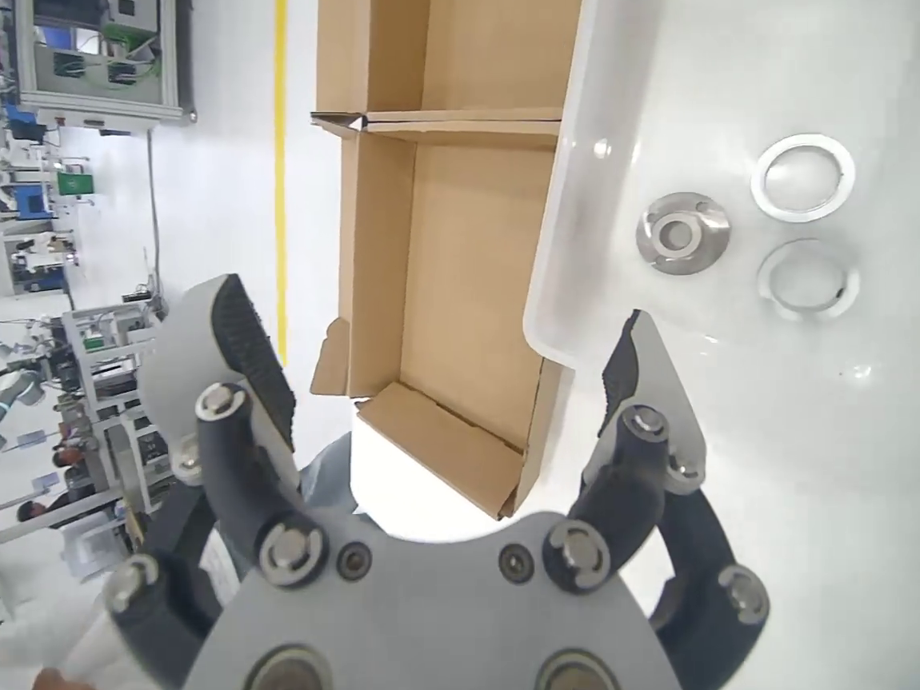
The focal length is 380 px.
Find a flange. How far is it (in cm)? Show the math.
Pixel: (682, 233)
Edge pixels: (660, 271), (707, 197)
Apparent span = √((707 - 660)² + (271 - 197)²) = 88 px
True span ≈ 5.6 cm
Depth = focal length · true span / apparent span = 380 · 5.6 / 88 = 24.2 cm
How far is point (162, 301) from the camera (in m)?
3.730
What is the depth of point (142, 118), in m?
2.386
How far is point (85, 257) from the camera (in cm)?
528.1
